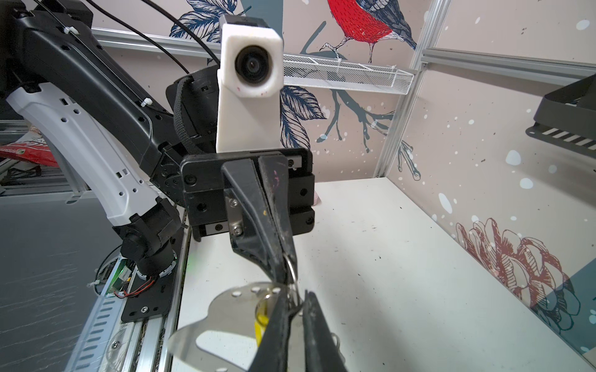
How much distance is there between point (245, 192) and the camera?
12.6 cm

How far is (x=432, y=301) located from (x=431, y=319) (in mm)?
42

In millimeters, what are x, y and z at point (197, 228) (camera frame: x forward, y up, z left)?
(165, -34, 79)

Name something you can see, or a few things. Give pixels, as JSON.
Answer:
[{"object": "little ring", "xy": [291, 267]}]

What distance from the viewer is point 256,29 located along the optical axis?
118mm

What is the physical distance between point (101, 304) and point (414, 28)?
39.56 inches

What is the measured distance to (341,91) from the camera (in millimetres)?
692

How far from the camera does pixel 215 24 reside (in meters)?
0.517

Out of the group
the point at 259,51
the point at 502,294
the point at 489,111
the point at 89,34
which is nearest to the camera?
the point at 259,51

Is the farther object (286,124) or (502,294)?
(286,124)

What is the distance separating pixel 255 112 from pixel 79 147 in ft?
0.988

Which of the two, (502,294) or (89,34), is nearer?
(89,34)

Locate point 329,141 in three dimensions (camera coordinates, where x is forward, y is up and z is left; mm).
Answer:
(774, 143, -120)

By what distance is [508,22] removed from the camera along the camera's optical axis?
49.1 cm

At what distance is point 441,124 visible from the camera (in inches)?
26.14

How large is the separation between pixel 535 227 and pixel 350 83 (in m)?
0.555

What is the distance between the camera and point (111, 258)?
440 mm

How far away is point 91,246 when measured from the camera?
0.456 metres
